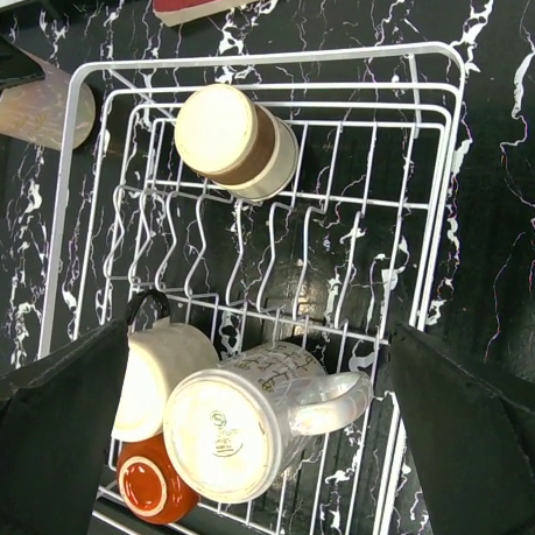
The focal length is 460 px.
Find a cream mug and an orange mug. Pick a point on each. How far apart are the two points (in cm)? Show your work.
Cream mug: pixel (240, 417), depth ≈ 28.1 cm
Orange mug: pixel (155, 493), depth ≈ 37.7 cm
Gap across the image ≈ 12.0 cm
Depth gap = 37.7 − 28.1 = 9.6 cm
Total distance = √(gap across the image² + depth gap²) = √(12.0² + 9.6²) = 15.4 cm
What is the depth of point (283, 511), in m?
0.415
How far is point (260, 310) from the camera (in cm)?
42.4
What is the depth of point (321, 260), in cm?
40.3
